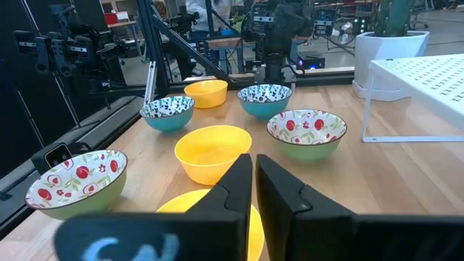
### How much approach distance remains between the fingertips and the white rack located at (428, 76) in centimetres? Tell me briefly.
19.4cm forward.

### As the gripper's camera sees it, which way, up or down, to aim at the white rack? Answer in a sentence.
It has to go up to point at the white rack.

### Is the white rack sitting left or right of the fingertips? Tell me briefly.
Right, I think.

